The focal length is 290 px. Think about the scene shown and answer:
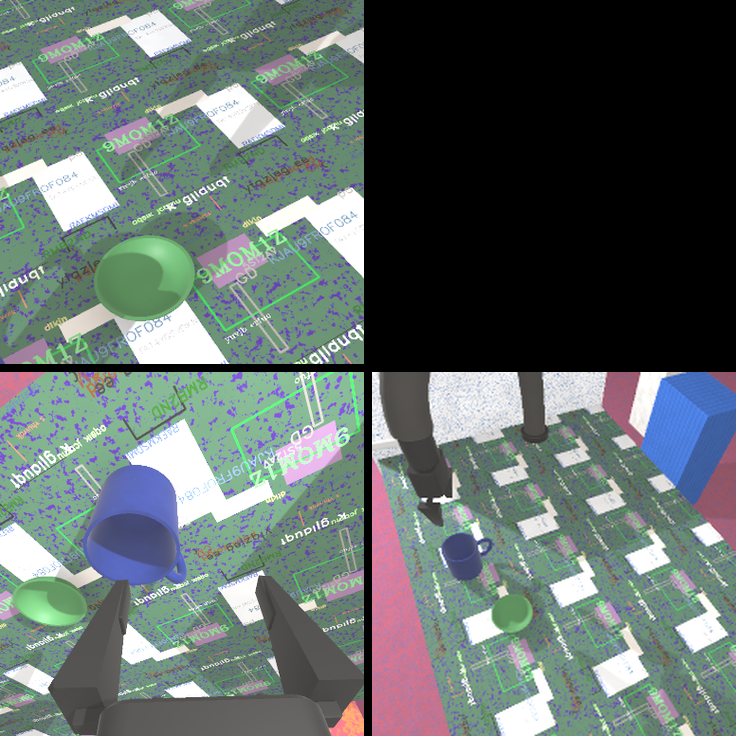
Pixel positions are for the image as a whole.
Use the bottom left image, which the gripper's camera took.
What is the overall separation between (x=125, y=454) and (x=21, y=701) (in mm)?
553

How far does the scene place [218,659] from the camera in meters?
0.493

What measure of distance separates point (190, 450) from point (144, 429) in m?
0.045

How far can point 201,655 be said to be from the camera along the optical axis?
1.578 feet

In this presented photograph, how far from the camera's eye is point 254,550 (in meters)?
0.342

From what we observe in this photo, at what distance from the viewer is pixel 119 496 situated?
0.731 ft

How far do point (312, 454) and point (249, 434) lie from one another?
6.5 centimetres

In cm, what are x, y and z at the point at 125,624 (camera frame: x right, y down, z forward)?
(-2.9, 3.6, 14.6)

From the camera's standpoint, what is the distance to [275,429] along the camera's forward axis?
0.255 meters

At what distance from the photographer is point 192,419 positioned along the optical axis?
24.6cm

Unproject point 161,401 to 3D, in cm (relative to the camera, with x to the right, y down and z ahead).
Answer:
(-1.7, -12.5, 23.6)

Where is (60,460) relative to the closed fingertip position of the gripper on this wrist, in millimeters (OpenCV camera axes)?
(-118, -104, 98)

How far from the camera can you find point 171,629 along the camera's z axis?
1.420 feet

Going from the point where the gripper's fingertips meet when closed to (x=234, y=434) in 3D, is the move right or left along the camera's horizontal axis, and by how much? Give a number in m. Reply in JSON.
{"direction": "right", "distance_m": 0.040}

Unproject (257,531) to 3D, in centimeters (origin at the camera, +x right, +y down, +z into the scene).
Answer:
(8.4, -2.5, 32.5)

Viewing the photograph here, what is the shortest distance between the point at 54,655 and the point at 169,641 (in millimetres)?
191

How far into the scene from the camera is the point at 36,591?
0.362 metres

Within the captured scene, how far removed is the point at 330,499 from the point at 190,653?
313 millimetres

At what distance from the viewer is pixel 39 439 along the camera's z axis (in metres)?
0.250

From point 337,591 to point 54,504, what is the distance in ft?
1.214

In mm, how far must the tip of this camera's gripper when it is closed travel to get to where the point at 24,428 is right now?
205
